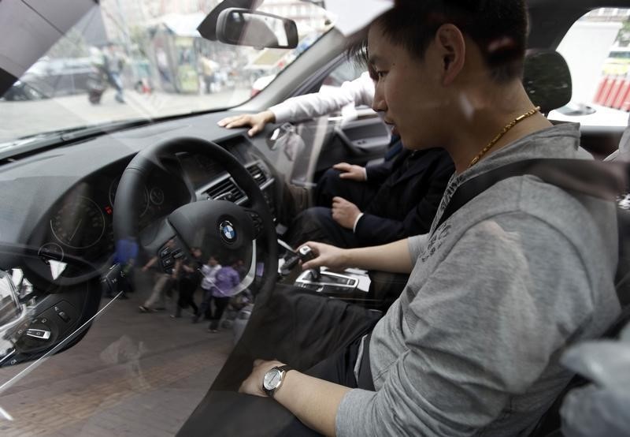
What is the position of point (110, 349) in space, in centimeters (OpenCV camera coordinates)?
(-48, 31, 95)

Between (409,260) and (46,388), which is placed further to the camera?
(409,260)

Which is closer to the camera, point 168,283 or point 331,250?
point 168,283

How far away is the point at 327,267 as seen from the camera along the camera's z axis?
1541mm

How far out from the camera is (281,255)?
1.50 metres

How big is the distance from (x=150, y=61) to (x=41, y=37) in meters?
0.24

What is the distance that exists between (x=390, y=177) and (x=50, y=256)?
1.36 m

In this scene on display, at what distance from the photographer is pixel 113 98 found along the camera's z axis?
1.08 meters

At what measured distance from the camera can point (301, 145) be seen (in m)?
2.12

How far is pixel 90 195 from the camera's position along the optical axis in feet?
3.66

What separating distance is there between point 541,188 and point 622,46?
1.43ft

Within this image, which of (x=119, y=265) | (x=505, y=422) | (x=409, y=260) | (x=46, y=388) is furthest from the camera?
(x=409, y=260)

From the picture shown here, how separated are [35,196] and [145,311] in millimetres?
417

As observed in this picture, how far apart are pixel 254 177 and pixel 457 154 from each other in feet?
3.46

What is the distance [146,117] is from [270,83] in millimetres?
732

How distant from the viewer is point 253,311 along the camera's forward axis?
1209 millimetres

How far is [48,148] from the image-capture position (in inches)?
48.7

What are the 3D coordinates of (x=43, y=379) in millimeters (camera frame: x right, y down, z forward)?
(-586, 348, 874)

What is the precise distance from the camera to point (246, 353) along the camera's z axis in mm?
1114

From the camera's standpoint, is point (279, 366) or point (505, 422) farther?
point (279, 366)

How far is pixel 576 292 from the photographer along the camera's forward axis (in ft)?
1.79

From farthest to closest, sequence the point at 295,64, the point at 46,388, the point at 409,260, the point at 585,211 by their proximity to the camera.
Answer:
the point at 295,64, the point at 409,260, the point at 46,388, the point at 585,211

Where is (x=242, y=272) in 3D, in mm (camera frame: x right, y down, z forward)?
(-219, 164, 1228)
